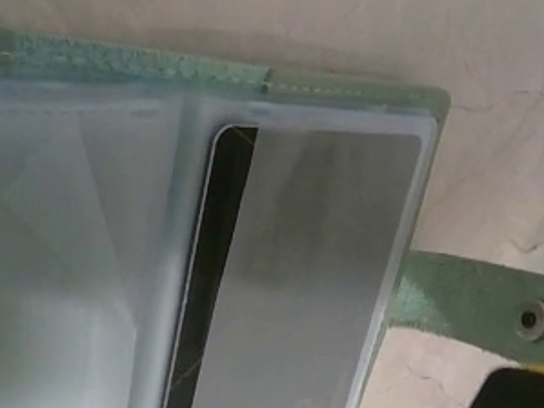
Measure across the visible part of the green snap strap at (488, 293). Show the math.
Actual span ≈ 2.0 cm
Opposite edges: (477, 344), (496, 264)
Span in the image = √((496 − 477)² + (344 − 264)²) = 82 px
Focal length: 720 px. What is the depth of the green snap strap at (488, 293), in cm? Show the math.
Distance = focal length × actual span / span in the image = 720 × 2.0 / 82 = 17.6 cm
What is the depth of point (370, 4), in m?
0.140
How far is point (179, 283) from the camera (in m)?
0.121
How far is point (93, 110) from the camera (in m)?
0.107
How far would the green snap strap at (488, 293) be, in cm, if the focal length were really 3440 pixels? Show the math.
Distance = focal length × actual span / span in the image = 3440 × 2.0 / 82 = 83.9 cm
